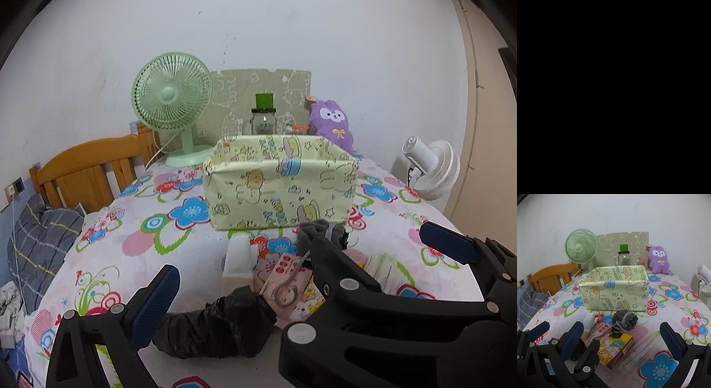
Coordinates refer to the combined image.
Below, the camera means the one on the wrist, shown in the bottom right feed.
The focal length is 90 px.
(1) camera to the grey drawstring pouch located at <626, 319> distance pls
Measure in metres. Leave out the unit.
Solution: 0.192
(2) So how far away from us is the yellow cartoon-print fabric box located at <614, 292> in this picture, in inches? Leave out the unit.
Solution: 9.3
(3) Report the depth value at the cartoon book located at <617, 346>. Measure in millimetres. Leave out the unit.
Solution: 136
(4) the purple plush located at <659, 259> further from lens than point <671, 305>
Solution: yes
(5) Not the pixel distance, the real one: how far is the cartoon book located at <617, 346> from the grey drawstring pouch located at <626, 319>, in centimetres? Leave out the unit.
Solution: 6.8
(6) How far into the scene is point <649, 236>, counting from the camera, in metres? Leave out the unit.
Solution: 0.550
